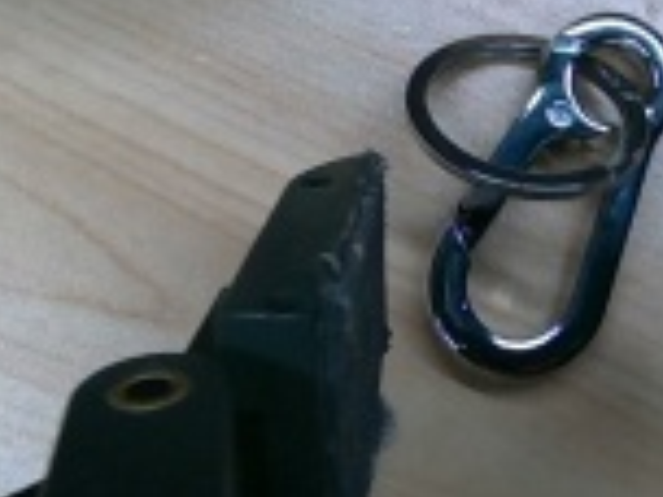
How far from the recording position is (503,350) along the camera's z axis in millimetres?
117

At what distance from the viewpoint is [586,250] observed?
0.388 ft

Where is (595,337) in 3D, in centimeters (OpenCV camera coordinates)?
(3.4, 1.2, 11.9)

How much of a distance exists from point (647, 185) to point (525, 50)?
2.4 cm

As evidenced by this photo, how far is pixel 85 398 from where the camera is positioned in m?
0.07

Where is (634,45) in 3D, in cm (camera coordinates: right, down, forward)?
(4.0, -2.7, 12.0)

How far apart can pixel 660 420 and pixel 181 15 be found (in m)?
0.08

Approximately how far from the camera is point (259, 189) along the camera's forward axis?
0.406ft

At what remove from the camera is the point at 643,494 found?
0.12 metres

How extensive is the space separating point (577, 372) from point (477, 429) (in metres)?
0.01

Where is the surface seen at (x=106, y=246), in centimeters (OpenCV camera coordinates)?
(-2.7, 0.0, 12.4)

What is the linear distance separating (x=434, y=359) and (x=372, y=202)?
0.115 feet

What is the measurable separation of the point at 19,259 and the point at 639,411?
8.0cm

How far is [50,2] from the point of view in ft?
0.42

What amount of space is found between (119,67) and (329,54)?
0.087 ft

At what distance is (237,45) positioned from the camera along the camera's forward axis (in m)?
0.13

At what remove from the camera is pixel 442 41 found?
124 millimetres

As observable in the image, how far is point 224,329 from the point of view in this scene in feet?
0.24
